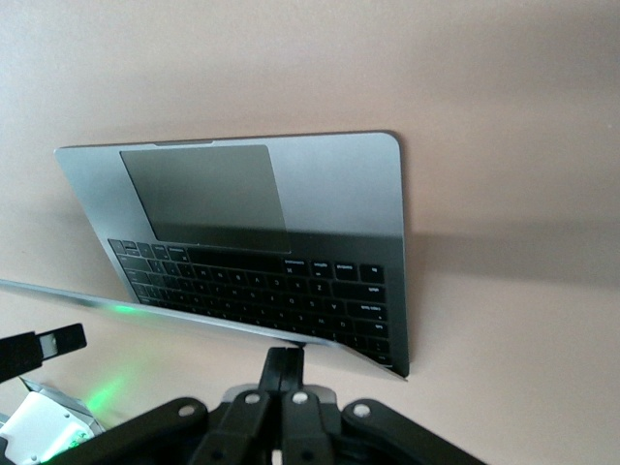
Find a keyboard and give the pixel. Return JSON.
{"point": [263, 285]}
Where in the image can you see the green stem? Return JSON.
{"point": null}
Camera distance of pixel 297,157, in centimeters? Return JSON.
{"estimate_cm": 23.5}
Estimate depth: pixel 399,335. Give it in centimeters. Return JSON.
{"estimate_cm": 28.8}
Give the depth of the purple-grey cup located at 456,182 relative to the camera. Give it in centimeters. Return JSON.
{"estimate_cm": null}
